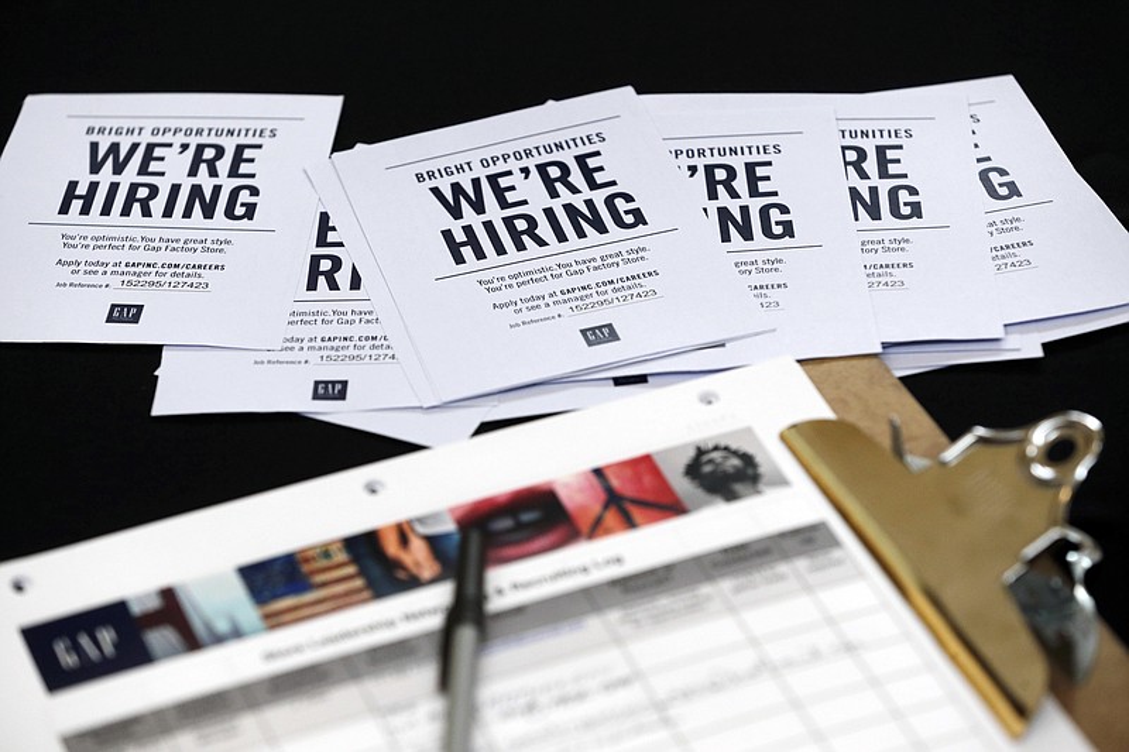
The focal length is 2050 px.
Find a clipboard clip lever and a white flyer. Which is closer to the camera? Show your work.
Clipboard clip lever: at (978, 543), depth ~ 54.1 cm
White flyer: at (535, 246), depth ~ 70.1 cm
Comparison: 54.1 < 70.1
Closer to the camera: clipboard clip lever
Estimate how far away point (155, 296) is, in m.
0.683
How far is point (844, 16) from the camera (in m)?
0.833
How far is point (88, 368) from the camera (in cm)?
66.3
